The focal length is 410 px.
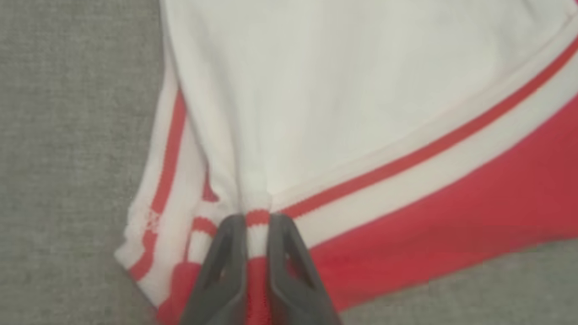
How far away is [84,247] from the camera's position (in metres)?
0.098

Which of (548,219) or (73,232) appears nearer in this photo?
(73,232)

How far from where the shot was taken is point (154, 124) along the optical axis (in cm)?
11.3

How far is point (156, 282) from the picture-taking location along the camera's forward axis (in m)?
0.098

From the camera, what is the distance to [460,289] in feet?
0.388

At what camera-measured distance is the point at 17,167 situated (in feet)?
0.332

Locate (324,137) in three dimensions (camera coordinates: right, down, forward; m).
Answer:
(0.010, -0.007, 0.120)

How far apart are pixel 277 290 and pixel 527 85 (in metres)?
0.110

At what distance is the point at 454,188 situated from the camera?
122 millimetres

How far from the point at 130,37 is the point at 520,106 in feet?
0.400

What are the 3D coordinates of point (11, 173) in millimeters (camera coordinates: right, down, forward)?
(-70, 3, 100)

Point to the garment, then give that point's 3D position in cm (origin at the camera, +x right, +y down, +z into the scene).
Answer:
(386,42), at (3.0, -3.7, 13.5)

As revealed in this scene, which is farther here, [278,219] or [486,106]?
[486,106]

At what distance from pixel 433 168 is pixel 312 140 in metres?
0.036

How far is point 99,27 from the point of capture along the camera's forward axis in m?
0.122

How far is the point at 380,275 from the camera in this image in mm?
112
